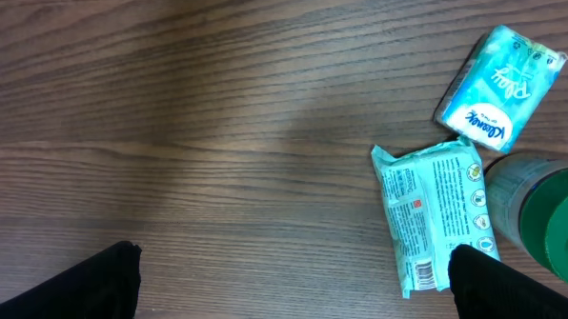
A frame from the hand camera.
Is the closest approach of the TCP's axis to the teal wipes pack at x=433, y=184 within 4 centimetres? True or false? false
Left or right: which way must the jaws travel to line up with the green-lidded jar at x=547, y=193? right
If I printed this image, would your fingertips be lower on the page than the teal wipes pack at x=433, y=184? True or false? true
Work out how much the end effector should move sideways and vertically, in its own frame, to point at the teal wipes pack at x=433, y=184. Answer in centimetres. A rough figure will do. 9 centimetres to the right; 5 centimetres down
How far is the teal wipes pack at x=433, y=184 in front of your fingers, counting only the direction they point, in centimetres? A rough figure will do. roughly 12 centimetres
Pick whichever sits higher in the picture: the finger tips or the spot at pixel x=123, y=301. the finger tips
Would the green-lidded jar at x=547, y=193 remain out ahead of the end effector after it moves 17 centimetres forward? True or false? false
